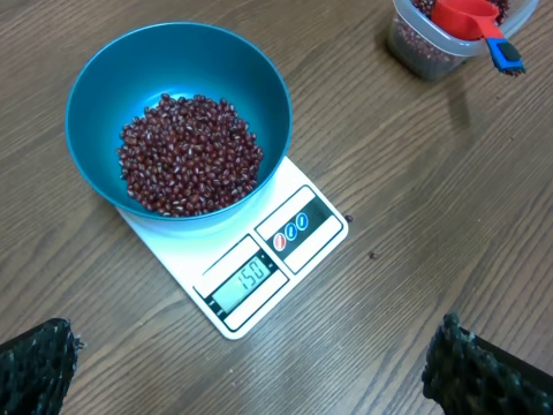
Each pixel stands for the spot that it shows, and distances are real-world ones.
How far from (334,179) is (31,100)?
32.3cm

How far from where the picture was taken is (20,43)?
0.393 meters

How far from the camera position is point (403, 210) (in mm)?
385

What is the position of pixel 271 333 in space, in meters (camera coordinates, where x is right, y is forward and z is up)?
(-0.005, 0.331, -0.112)

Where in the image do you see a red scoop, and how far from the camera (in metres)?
(469,17), 0.384 metres

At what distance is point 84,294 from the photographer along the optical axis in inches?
12.61

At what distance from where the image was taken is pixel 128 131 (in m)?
0.324

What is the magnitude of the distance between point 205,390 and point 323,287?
0.135 m

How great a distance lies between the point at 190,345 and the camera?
0.319 meters

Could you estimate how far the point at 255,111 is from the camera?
13.30 inches

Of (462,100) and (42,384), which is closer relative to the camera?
(42,384)

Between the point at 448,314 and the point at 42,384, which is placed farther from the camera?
the point at 448,314

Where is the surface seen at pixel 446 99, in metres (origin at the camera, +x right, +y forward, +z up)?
(0.194, 0.437, 0.123)

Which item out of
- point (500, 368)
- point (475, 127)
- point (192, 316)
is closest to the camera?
point (500, 368)

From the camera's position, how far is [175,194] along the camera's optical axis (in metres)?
0.299

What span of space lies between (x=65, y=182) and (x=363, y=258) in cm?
29.7

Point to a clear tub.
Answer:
(424, 52)

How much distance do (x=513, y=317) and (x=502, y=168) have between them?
0.515 ft

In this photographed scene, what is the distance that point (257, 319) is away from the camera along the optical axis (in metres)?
0.319
